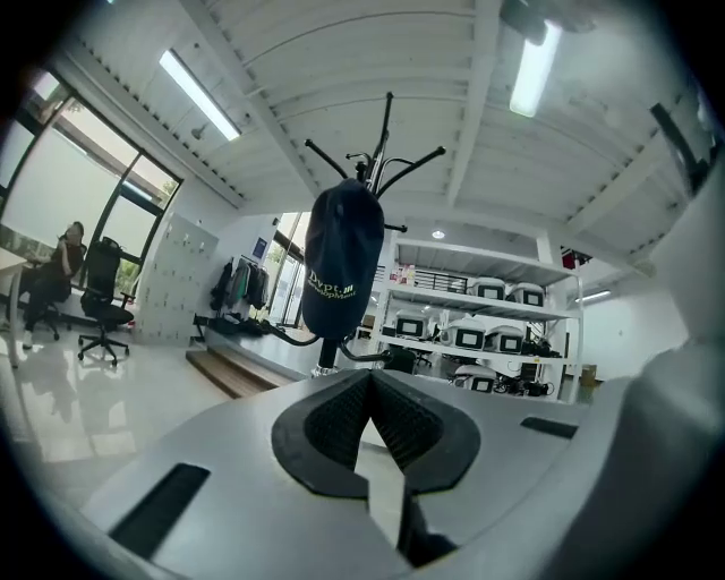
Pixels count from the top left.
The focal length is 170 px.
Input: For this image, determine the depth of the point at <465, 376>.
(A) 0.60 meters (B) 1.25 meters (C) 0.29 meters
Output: B
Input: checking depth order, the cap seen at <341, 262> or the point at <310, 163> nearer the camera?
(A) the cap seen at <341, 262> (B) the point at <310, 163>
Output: A
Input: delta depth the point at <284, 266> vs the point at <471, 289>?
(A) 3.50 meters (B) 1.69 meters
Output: A
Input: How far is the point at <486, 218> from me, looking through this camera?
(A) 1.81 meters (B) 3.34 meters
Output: A
